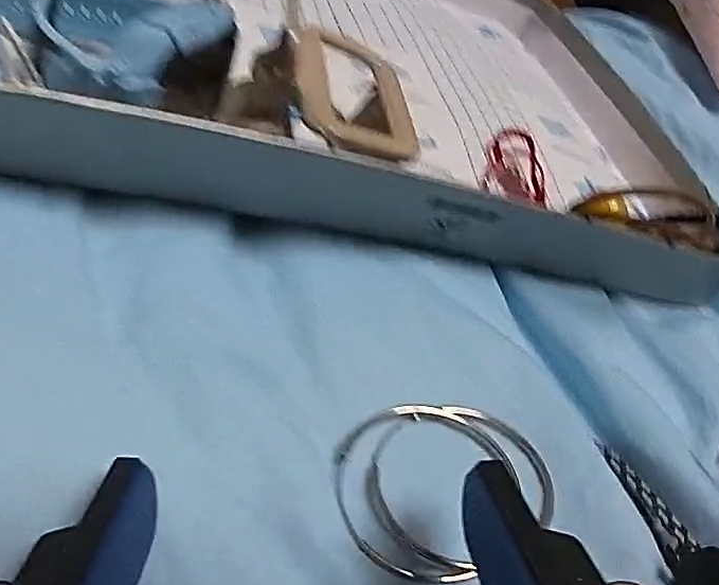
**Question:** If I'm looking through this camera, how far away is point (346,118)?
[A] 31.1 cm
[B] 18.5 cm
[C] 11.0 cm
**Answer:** B

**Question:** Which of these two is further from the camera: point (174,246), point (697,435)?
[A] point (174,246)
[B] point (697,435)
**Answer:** B

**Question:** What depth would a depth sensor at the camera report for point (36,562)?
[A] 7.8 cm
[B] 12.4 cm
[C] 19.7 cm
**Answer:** A

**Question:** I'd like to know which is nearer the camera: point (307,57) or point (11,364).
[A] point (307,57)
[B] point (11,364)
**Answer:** B

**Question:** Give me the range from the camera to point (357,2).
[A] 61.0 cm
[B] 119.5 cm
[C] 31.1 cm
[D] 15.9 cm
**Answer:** C

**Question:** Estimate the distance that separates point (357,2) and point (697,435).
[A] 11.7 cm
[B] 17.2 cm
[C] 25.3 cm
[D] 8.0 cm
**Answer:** C

